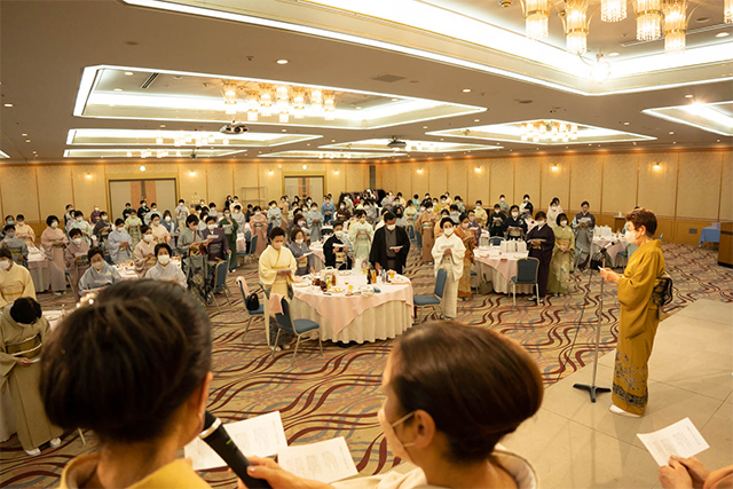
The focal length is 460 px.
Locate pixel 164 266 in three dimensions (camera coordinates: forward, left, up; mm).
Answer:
(7309, 3191, -344)

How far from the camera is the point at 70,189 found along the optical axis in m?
20.2

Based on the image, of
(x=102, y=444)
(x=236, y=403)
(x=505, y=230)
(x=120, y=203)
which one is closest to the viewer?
(x=102, y=444)

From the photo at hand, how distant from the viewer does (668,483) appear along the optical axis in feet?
5.81

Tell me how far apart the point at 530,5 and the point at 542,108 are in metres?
5.73

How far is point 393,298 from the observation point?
6863mm

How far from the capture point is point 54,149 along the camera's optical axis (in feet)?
49.5

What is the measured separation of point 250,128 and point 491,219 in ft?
23.2

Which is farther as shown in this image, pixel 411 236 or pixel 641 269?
pixel 411 236

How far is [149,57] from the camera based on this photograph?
5000 millimetres

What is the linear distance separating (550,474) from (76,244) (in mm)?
9725

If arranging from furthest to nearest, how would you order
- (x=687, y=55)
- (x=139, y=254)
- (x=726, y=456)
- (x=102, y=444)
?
1. (x=139, y=254)
2. (x=687, y=55)
3. (x=726, y=456)
4. (x=102, y=444)

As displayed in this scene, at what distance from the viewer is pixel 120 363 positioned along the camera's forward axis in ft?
2.27

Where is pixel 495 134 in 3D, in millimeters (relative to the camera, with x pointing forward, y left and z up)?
(16312, -4540, 3874)

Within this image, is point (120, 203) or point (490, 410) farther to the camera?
point (120, 203)

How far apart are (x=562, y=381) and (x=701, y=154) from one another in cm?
1605

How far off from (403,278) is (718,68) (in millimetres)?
5152

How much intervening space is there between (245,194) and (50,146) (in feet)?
35.4

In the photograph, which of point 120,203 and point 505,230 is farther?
point 120,203

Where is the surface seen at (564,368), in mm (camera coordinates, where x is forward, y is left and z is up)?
(5926, -2529, -1583)

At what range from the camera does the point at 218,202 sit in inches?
931

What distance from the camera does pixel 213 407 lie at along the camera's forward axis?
5.05 m

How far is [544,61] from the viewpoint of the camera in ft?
22.0
